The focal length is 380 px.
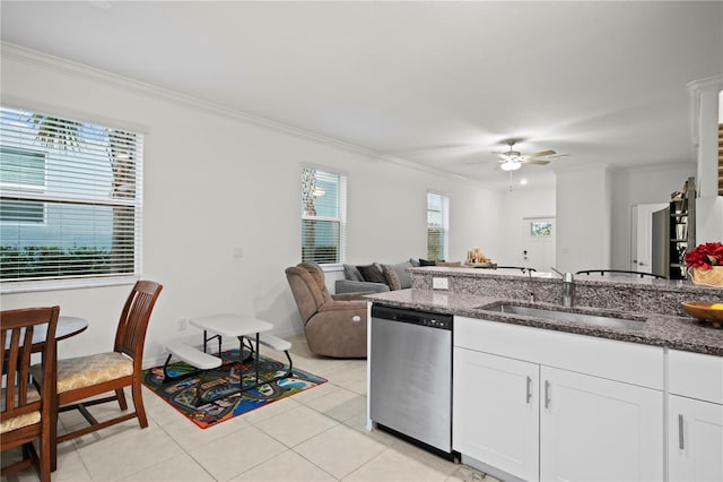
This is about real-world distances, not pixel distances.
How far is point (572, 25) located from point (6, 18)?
384 centimetres

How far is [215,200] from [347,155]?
7.52 ft

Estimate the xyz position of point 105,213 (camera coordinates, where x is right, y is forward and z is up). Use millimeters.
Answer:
(-2365, 3473, 256)

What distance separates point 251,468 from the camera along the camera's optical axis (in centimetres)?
209

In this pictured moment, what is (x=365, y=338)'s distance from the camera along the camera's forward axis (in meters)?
3.96

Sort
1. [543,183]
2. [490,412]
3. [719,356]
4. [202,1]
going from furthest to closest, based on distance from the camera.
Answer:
[543,183], [202,1], [490,412], [719,356]

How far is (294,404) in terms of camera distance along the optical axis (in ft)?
9.59

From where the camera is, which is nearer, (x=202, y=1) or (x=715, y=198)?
(x=202, y=1)

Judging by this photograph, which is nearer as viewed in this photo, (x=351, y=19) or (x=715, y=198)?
(x=351, y=19)

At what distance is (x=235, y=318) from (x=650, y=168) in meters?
7.93

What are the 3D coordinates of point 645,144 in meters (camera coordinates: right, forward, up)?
(4.22, 5.59, 1.44)

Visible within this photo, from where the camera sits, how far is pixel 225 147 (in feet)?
14.0

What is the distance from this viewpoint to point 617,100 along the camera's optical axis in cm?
387

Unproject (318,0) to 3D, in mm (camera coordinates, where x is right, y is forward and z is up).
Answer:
(-268, 2311, 1476)

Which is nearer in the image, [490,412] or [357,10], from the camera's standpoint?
[490,412]

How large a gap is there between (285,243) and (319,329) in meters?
1.43

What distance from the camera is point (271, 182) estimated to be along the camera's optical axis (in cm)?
475

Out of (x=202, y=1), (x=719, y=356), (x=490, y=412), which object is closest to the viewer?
(x=719, y=356)

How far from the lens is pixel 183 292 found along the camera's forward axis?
393cm

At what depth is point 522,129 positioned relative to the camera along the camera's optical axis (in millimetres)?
4906

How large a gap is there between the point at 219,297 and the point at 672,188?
8.03 metres

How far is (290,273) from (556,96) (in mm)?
3281

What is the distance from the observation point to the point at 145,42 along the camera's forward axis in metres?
2.82
